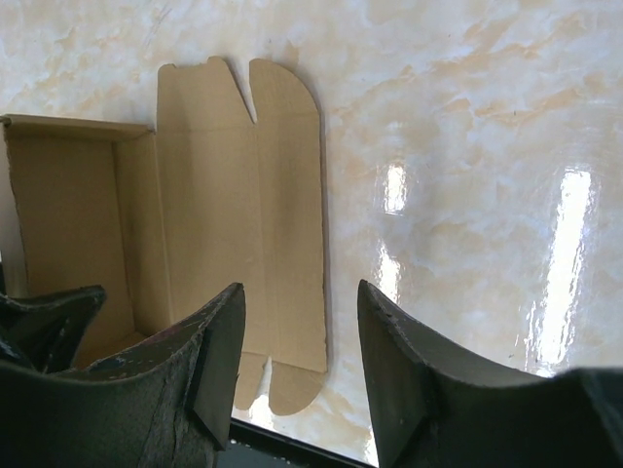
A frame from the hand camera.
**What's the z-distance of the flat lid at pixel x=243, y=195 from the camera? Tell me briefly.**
27.8 cm or so.

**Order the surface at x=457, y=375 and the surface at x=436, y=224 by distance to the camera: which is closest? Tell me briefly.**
The surface at x=457, y=375 sits closer.

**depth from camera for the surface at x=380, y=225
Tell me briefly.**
Depth: 24.3 cm.

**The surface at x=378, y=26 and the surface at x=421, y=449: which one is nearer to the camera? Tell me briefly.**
That would be the surface at x=421, y=449.

